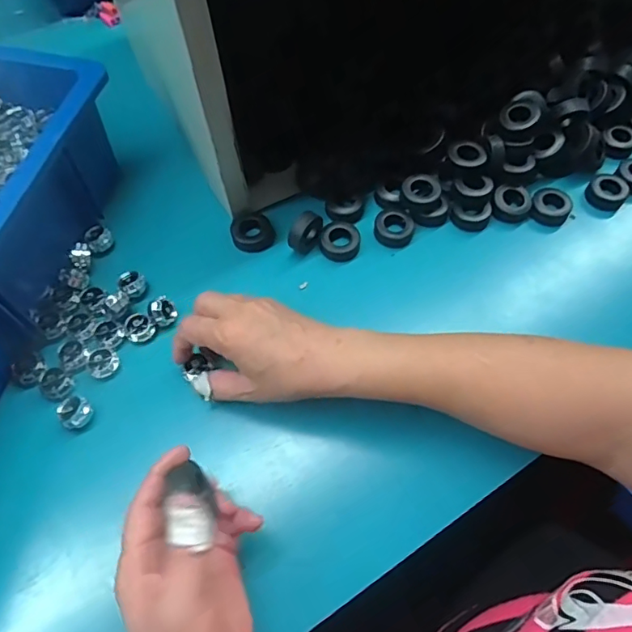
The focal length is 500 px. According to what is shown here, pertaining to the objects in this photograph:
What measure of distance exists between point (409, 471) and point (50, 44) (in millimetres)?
706

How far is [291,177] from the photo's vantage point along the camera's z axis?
1.696ft

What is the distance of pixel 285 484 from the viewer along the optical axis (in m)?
0.377

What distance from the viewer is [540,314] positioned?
459 millimetres

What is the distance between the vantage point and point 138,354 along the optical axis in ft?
1.425

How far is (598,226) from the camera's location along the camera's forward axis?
50.5 centimetres

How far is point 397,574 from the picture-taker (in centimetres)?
54.4

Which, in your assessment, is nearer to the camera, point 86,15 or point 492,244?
point 492,244

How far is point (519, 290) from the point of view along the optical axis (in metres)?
0.466

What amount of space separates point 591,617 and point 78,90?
52.8 centimetres

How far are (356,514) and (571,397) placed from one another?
17.4 cm

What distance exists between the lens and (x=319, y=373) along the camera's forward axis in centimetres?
34.9

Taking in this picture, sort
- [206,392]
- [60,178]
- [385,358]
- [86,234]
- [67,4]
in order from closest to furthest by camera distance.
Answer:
[385,358] < [206,392] < [60,178] < [86,234] < [67,4]

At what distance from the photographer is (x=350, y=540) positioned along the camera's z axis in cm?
36.6

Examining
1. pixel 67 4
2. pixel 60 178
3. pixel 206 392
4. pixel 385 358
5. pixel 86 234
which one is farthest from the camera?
pixel 67 4

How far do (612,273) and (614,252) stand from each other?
0.076 ft

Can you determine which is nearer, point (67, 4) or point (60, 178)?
point (60, 178)

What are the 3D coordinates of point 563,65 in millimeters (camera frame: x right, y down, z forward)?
(272, -274, 545)

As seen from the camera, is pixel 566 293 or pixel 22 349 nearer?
pixel 22 349

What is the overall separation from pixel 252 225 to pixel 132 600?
0.336 metres

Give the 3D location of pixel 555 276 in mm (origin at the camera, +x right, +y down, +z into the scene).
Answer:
(229, -38, 473)

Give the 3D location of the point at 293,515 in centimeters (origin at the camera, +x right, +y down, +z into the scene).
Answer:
(-1.6, 14.7, 37.0)

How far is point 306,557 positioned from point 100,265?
0.330 metres
